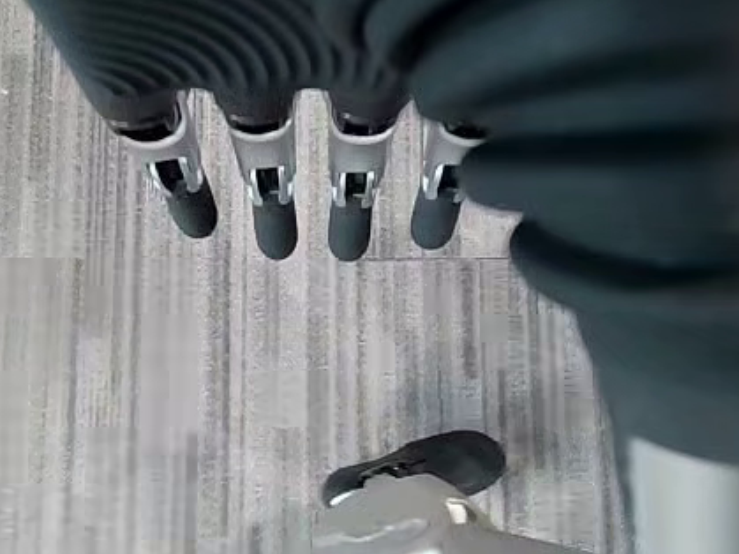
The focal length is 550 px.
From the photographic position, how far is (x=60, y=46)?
0.263ft

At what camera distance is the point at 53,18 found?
72mm

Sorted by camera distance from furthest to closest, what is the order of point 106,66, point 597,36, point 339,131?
point 339,131 → point 106,66 → point 597,36

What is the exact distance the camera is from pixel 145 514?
0.507 metres

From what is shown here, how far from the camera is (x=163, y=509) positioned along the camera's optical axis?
510 mm

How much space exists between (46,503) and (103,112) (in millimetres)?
543

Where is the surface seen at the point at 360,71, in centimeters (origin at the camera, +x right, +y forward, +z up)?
(-0.1, 7.8, 2.8)

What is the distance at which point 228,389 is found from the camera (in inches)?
20.97

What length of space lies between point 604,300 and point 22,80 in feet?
2.205

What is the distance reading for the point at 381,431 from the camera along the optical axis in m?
0.533

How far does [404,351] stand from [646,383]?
48.7 centimetres

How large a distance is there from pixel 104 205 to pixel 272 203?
1.481ft

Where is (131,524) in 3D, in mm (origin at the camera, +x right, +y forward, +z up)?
(-232, 505, -242)

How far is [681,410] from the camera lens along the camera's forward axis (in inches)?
2.45

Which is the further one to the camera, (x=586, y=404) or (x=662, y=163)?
(x=586, y=404)

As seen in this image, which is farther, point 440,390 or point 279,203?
point 440,390

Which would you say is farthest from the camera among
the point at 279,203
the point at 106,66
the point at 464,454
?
the point at 464,454

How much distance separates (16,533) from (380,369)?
0.391 m

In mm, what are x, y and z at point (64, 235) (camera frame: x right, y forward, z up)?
(-314, 546, 43)

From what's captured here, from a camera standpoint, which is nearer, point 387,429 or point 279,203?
point 279,203

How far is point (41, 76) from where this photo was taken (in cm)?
56.9

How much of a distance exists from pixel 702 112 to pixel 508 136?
0.065ft

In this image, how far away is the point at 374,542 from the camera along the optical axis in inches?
8.88
